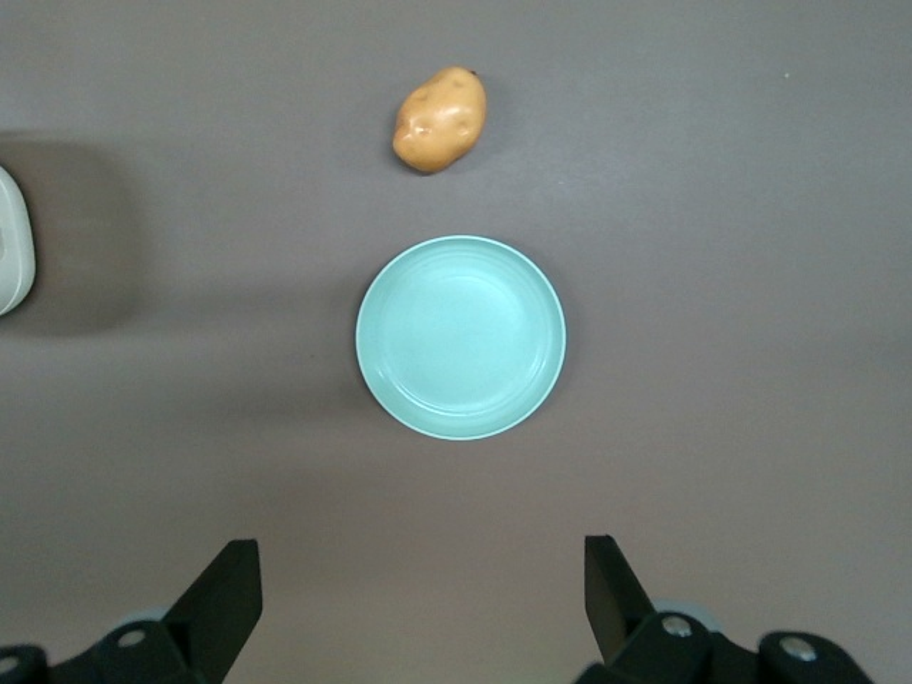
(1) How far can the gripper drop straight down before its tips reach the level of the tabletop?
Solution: around 0.382 m
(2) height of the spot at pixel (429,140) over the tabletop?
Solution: around 0.047 m
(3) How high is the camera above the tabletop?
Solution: around 0.523 m
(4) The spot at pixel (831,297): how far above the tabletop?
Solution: around 0.000 m
